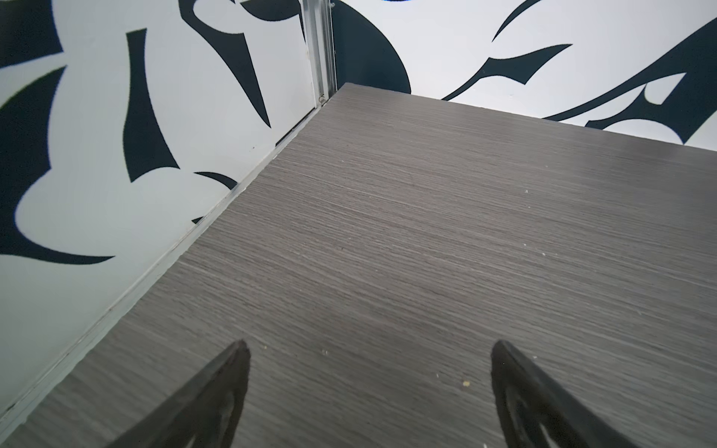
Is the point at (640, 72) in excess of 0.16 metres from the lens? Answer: yes
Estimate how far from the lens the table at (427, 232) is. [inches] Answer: Roughly 9.0 inches from the viewpoint.
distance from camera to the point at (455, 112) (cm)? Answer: It's roughly 37.1 centimetres from the lens.
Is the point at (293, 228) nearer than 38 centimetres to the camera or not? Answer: yes
